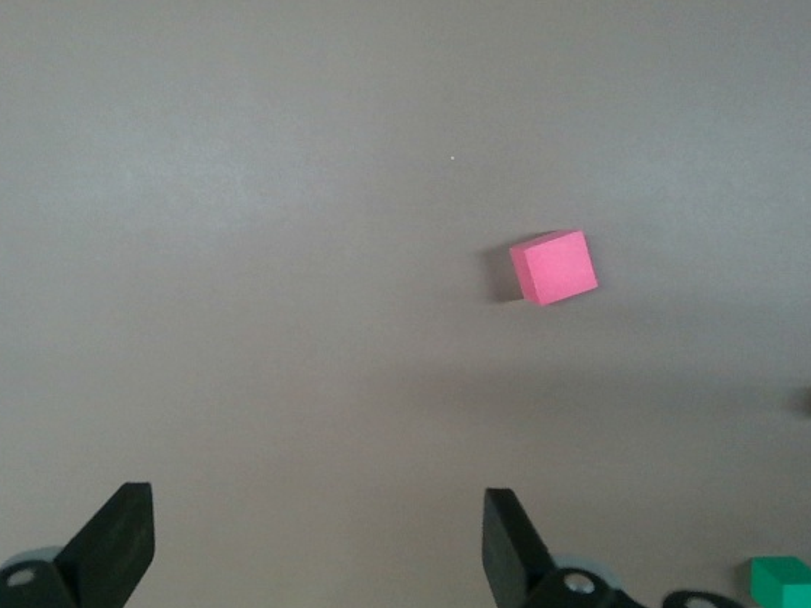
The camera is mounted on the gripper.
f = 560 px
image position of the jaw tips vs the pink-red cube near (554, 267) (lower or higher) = Lower
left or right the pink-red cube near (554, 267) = Right
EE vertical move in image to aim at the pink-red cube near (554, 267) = Up
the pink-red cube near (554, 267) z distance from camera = 55.0 centimeters
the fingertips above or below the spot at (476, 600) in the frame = Above
